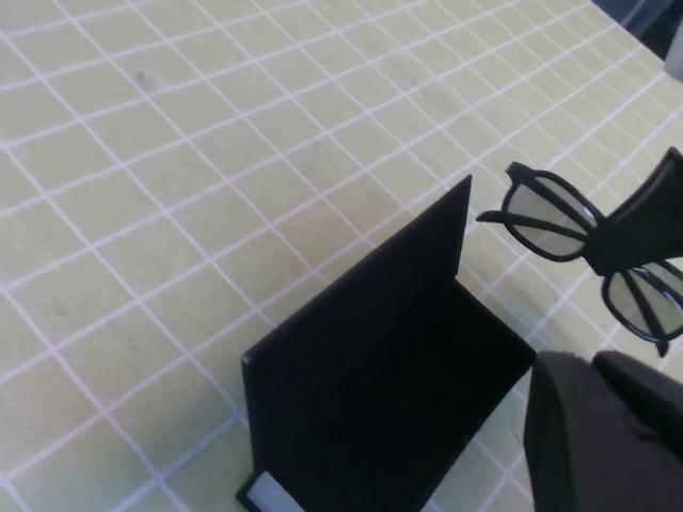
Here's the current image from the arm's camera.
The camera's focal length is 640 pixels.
Query: Locate the case and estimate the distance from the camera (centimeters).
Result: (374,353), 33.1 cm
